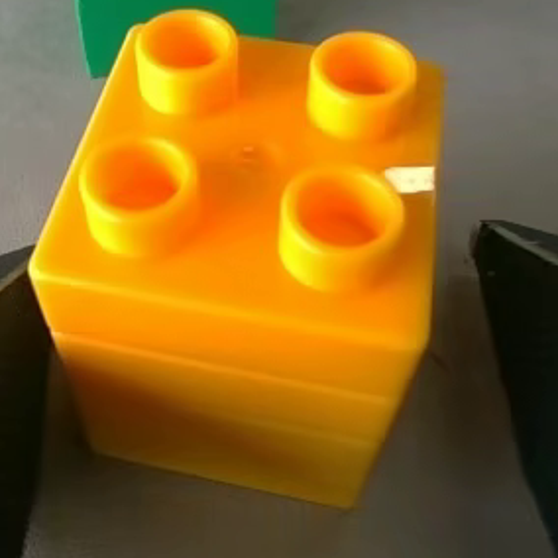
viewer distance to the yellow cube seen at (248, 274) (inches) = 2.7
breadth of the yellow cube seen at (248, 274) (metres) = 0.036
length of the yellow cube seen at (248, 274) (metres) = 0.051
